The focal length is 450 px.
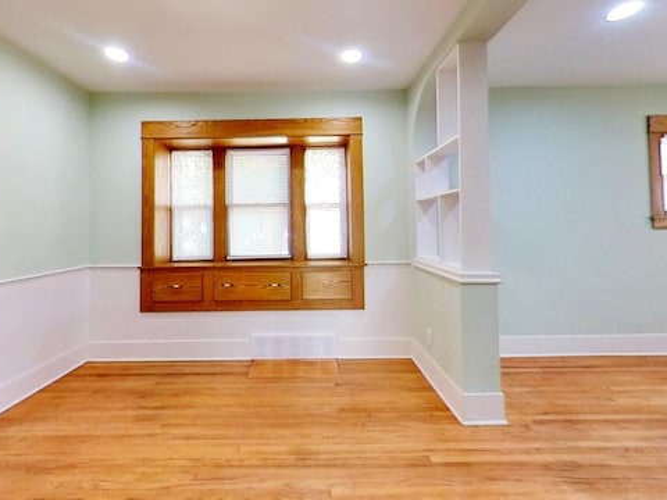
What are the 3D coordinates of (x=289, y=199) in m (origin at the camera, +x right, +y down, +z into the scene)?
(-0.43, -0.49, 4.40)

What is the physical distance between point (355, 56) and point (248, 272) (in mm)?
2048

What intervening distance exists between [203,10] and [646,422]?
353cm

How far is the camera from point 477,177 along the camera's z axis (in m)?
2.76

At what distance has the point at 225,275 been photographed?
162 inches

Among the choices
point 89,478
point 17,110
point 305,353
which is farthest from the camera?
point 305,353

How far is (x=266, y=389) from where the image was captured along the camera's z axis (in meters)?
3.30

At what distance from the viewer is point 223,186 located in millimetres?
4373

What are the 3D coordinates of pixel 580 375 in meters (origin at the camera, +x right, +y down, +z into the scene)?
(1.92, 0.98, 3.64)

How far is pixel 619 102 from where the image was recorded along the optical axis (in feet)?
13.9

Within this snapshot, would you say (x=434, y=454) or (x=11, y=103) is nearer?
(x=434, y=454)

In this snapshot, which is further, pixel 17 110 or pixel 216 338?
pixel 216 338

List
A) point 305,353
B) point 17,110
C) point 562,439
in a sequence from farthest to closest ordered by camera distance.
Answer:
point 305,353
point 17,110
point 562,439

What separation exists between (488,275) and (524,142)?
2.01 meters

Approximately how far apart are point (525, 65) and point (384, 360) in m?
2.70

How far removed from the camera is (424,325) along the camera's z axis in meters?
3.70

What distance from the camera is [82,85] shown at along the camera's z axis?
12.4ft

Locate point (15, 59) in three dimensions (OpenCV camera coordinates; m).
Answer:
(-2.15, -1.29, 2.97)

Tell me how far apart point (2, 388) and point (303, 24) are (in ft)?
9.86

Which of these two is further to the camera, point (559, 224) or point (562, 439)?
point (559, 224)

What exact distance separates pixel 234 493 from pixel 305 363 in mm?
2013

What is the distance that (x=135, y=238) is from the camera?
13.3 ft

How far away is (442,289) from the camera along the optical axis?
3.16 meters
